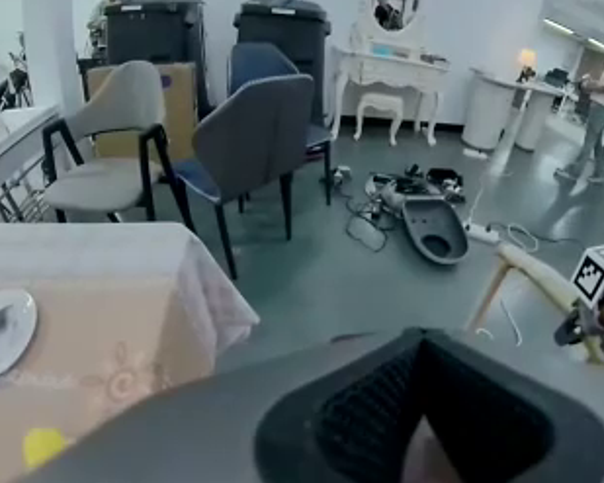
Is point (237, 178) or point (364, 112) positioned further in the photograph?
point (364, 112)

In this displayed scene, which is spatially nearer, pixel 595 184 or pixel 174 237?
pixel 174 237

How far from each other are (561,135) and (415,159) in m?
3.214

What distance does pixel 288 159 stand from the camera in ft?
3.594

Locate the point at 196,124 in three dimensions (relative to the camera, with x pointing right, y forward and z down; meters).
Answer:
(-0.668, 1.785, -0.673)

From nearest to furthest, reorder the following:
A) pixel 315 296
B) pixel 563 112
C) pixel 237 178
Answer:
pixel 237 178 < pixel 315 296 < pixel 563 112

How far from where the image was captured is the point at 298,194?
1.794m

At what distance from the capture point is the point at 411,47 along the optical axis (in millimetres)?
2115

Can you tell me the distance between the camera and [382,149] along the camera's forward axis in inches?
90.78

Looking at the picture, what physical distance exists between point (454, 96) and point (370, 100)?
40.68 inches

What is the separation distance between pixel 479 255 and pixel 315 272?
0.859 metres

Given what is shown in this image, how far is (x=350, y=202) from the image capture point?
174.0 cm

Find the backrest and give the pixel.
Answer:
(524, 268)

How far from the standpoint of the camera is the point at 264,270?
4.523 ft

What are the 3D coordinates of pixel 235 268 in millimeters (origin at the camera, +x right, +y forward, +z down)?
(-275, 1309, 114)

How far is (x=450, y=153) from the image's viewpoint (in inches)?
91.84

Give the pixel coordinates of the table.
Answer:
[98, 313]

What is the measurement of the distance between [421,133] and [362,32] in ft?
3.835

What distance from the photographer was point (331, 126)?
256.1 cm
